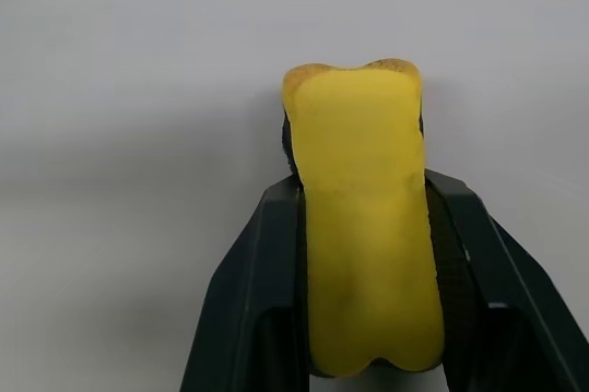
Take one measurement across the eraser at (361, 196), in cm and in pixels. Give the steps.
True size ≈ 5.7 cm
Edge pixels: (350, 68), (376, 358)
Size in the image = sqrt((376 - 350)^2 + (358 - 68)^2) = 291 px
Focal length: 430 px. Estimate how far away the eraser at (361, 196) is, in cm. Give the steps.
Depth = focal length * true size / size in the image = 430 * 5.7 / 291 = 8.4 cm
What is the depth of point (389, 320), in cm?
7.5
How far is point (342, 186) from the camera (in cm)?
8.4
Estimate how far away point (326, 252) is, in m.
0.080
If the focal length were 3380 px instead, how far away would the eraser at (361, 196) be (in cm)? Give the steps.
Depth = focal length * true size / size in the image = 3380 * 5.7 / 291 = 66.2 cm
